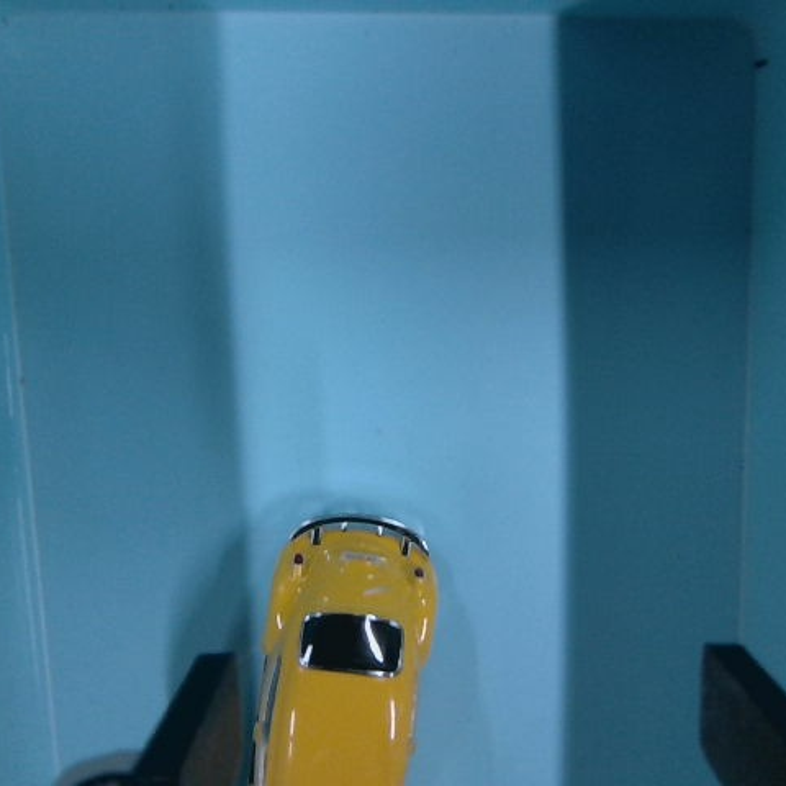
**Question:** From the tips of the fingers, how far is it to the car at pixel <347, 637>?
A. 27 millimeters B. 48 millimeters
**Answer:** B

